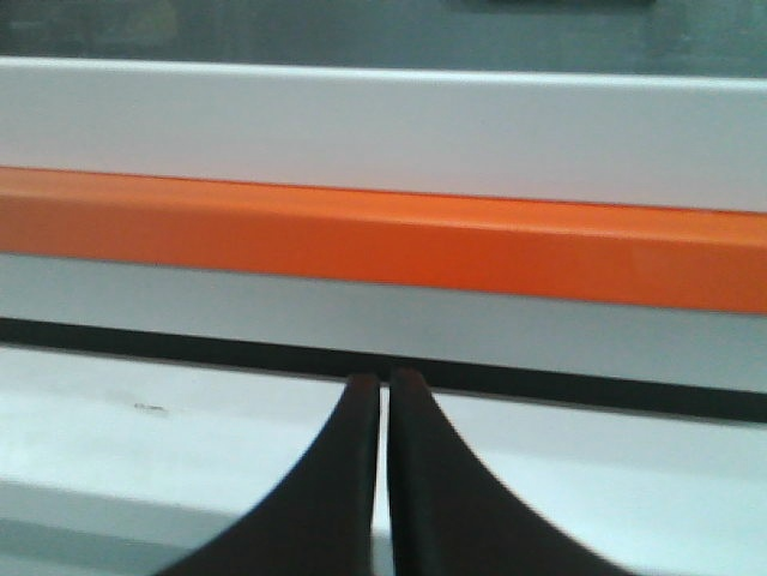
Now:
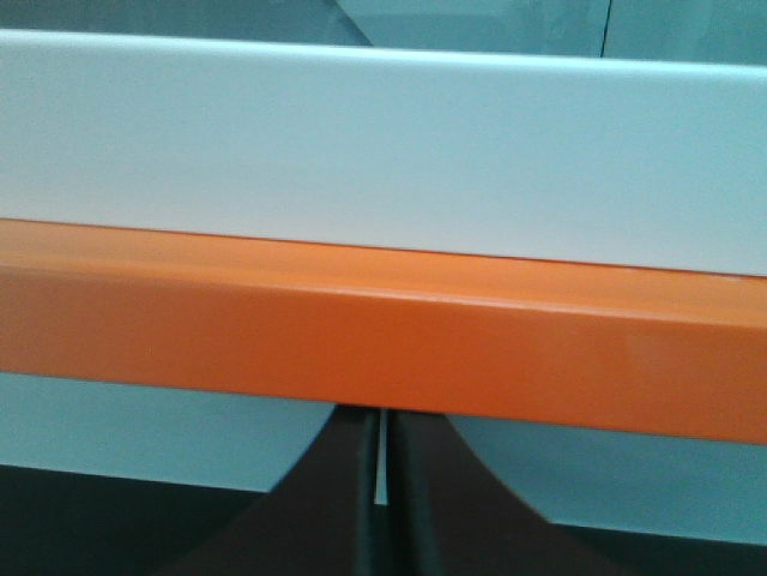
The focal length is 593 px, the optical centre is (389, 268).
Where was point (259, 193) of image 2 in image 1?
[404, 161]
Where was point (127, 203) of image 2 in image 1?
[318, 169]
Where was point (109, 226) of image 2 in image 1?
[303, 183]
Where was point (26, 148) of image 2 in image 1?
[258, 135]
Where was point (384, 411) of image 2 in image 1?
on the gripper
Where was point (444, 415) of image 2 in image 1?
on the gripper
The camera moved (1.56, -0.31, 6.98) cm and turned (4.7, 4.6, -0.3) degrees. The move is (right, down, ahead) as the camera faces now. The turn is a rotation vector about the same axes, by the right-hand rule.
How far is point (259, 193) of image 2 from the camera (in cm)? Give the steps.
Match in image 1: (404, 161)
Lens distortion: small
Corrected for the turn = (404, 161) rotated by (-4.7, -4.6, 0.3) degrees = (357, 210)
Parallax in x = 357 - 259 = 98 px
Pixels from centre = 357 - 389 = -32 px
Depth = (focal length × move right - pixels from centre × move ahead) / parallax = (593 × 1.56 - (-32) × 6.98) / 98 = (925.08 - (-223.36)) / 98 = 1148.44 / 98 = 11.7 cm
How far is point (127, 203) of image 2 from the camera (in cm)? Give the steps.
Match in image 1: (318, 169)
Lens distortion: small
Corrected for the turn = (318, 169) rotated by (-4.7, -4.6, 0.3) degrees = (270, 217)
Parallax in x = 270 - 127 = 143 px
Pixels from centre = 270 - 389 = -119 px
Depth = (focal length × move right - pixels from centre × move ahead) / parallax = (593 × 1.56 - (-119) × 6.98) / 143 = (925.08 - (-830.62)) / 143 = 1755.7 / 143 = 12.3 cm
